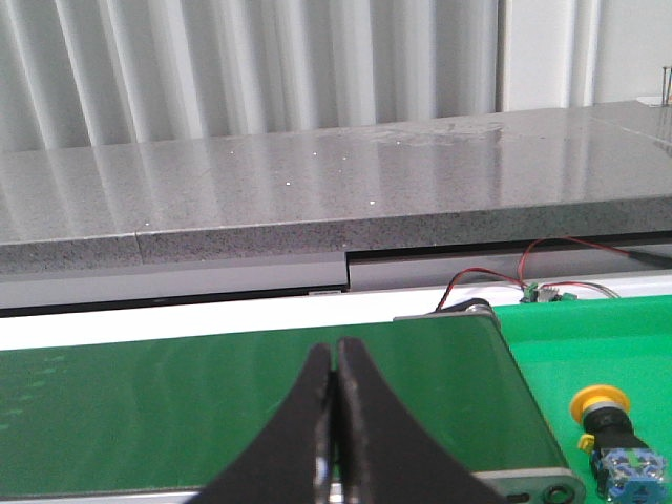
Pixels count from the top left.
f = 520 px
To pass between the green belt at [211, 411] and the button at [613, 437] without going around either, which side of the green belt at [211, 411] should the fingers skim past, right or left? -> right
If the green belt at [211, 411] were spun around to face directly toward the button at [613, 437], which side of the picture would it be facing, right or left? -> right
